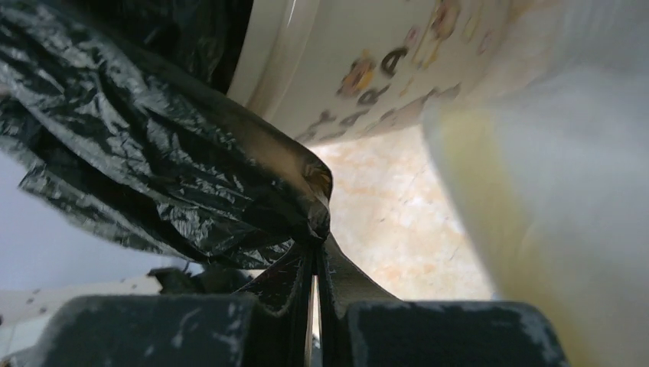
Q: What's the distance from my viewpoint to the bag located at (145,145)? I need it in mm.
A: That's 110 millimeters.
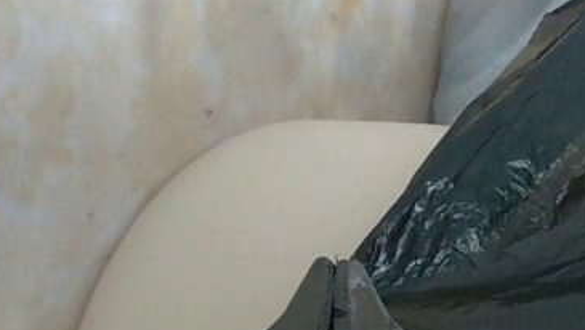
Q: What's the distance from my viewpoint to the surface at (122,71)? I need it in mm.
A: That's 222 millimeters.
